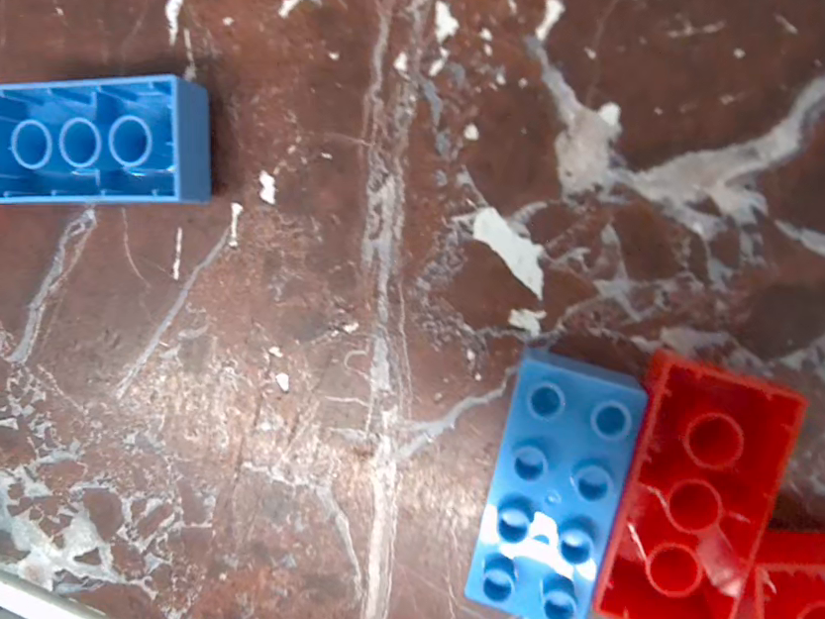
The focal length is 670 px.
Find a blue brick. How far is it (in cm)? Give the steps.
Location: (574, 421)
Opposite edges: (522, 617), (589, 365)
Size in the image = √((589 − 522)² + (617 − 365)²) = 261 px
Physical size ≈ 6.5 cm
Depth = focal length × physical size / size in the image = 670 × 6.5 / 261 = 16.7 cm
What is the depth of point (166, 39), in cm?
20.5
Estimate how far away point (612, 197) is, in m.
0.18
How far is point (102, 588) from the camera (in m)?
0.23
